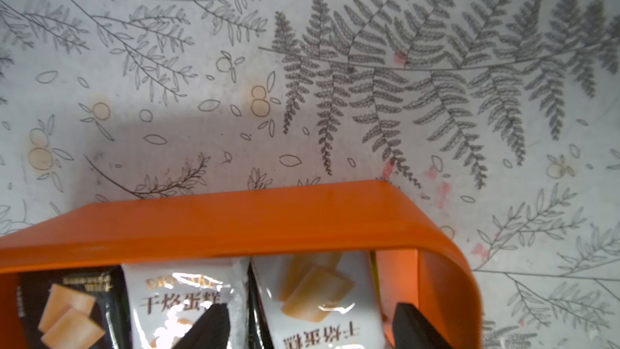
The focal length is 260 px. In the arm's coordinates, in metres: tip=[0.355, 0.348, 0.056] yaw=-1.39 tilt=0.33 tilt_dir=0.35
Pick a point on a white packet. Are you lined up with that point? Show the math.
White packet: pixel (321, 319)
Spot straight below the gripper: (313, 301)
Offset right in the picture ≈ 0.003 m
Offset up in the picture ≈ -0.008 m
Picture right, in the arm's axes = (cos(yaw), sin(yaw)) = (cos(-1.39), sin(-1.39)) = (0.180, -0.984)
Picture up, in the arm's axes = (-sin(yaw), cos(yaw)) = (0.984, 0.180)
Move = offset right × picture right + offset up × picture up = 0.003 × (0.180, -0.984) + (-0.008) × (0.984, 0.180) = (-0.007, -0.004) m
Target = tip + move = (0.355, 0.348) + (-0.007, -0.004) = (0.348, 0.344) m
Length of the move = √((-0.007)² + (-0.004)²) = 0.008 m
Lined up (within 0.02 m)? 0.008 < 0.02, so yes
